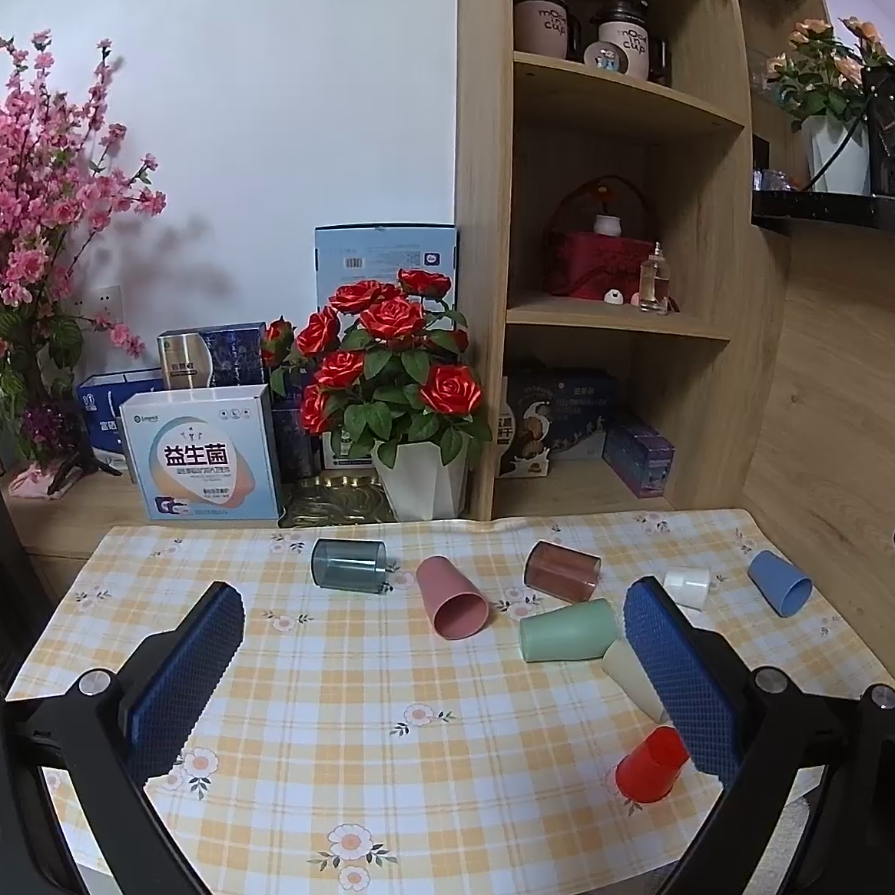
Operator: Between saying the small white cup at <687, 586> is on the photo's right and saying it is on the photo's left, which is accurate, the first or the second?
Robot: The first
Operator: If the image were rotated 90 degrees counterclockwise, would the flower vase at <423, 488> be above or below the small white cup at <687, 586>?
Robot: Below
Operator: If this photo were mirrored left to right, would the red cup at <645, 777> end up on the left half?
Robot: Yes
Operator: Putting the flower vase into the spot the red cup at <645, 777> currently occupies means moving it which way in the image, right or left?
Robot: Right
